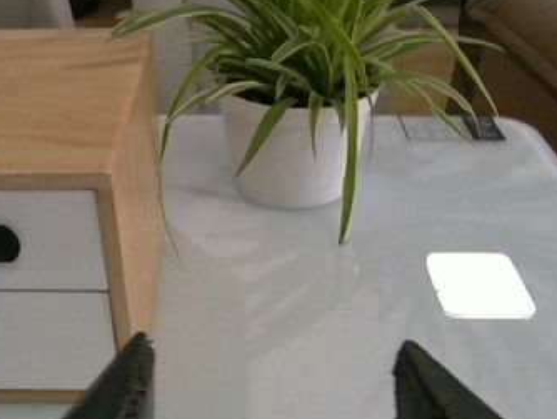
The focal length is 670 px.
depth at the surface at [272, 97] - 66.8 centimetres
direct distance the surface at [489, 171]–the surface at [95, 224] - 60.0 centimetres
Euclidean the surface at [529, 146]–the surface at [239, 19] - 48.2 centimetres
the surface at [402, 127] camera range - 96.2 centimetres
